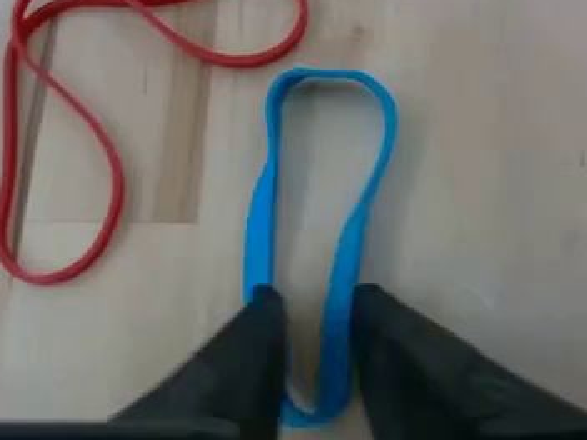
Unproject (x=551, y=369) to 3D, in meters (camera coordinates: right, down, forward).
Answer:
(0.046, 0.027, 0.098)

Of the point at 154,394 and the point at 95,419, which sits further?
the point at 95,419

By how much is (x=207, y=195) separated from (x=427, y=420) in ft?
0.216

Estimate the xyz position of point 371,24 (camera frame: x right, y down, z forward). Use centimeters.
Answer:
(1.7, -4.3, 11.9)

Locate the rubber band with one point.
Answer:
(321, 227)

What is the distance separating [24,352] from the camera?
4.41 inches

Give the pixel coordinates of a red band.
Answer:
(85, 117)

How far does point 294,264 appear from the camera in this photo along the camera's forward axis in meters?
0.109

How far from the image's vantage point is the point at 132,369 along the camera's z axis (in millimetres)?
108

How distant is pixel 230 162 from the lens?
0.379 feet

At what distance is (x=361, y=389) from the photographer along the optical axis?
3.82 inches

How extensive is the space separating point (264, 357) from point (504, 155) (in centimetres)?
6.5

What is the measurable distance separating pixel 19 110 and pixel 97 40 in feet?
0.083

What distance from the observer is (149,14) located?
12.4 cm

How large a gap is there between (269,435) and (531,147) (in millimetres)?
75

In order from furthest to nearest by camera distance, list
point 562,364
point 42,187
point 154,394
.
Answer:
1. point 42,187
2. point 562,364
3. point 154,394

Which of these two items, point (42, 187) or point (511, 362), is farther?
point (42, 187)

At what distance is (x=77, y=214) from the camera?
11.8 cm

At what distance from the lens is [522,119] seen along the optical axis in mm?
109
